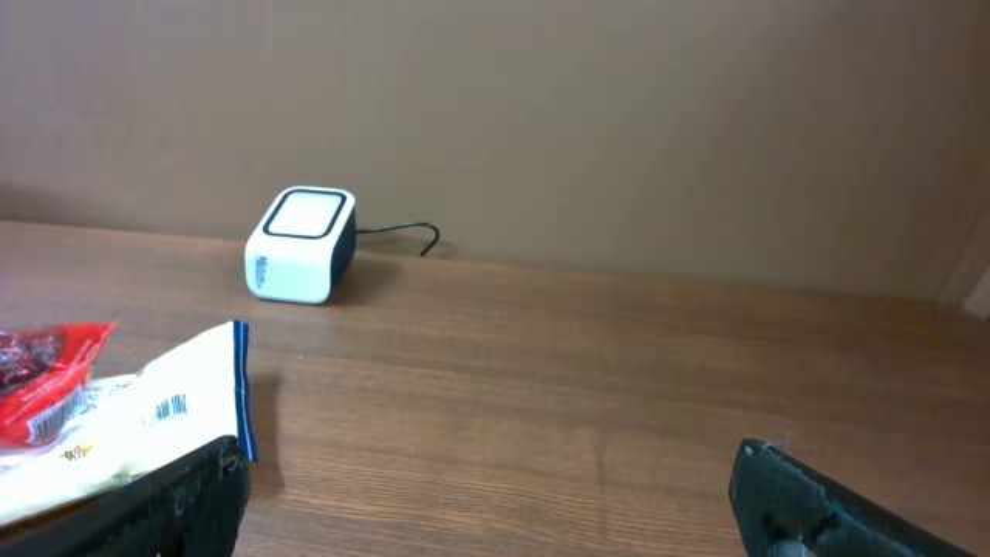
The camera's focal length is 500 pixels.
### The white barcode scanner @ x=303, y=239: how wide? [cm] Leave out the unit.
10.7

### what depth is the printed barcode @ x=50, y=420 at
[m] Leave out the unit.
0.280

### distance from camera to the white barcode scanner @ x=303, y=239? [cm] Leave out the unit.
50.2

